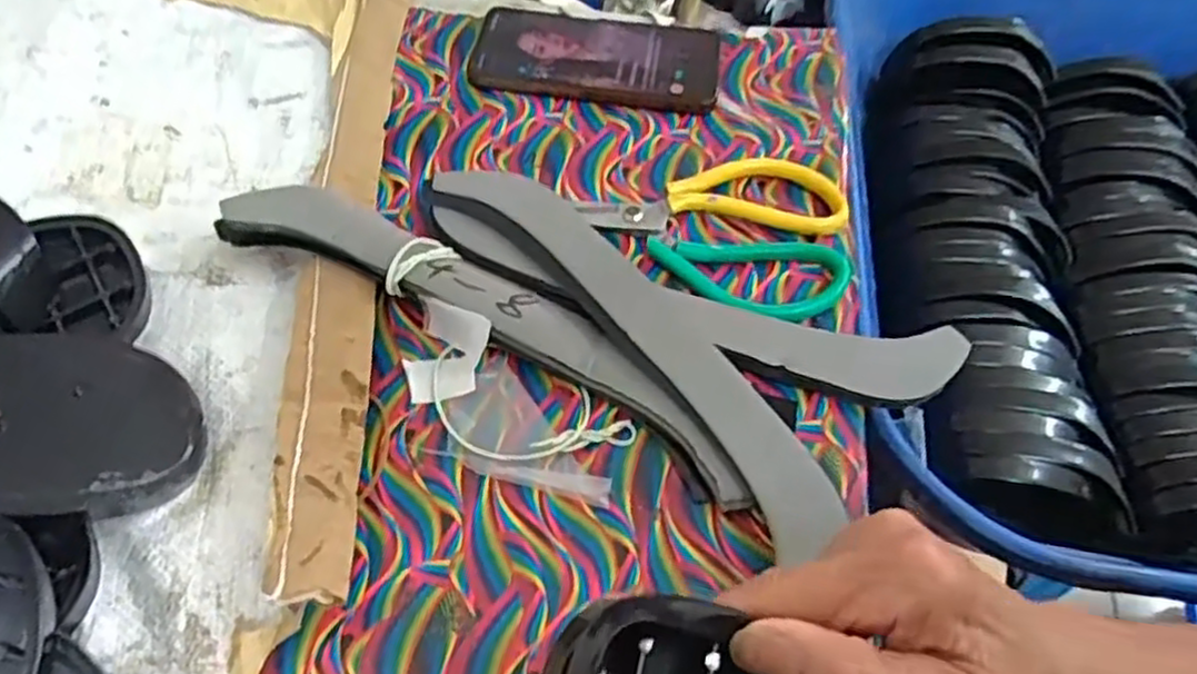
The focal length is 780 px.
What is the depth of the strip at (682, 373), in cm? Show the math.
Opposite edges: (463, 174), (833, 539)
Real size parallel to the image plane ≈ 26.7 cm
Size in pixels = √((833 - 463)² + (539 - 174)²) = 520 px
Depth = focal length · real size / size in pixels = 780 · 26.7 / 520 = 40.0 cm
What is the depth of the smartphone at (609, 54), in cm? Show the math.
Opposite edges: (472, 46), (719, 74)
Real size parallel to the image plane ≈ 16.5 cm
Size in pixels = √((719 - 472)² + (74 - 46)²) = 249 px
Depth = focal length · real size / size in pixels = 780 · 16.5 / 249 = 51.7 cm
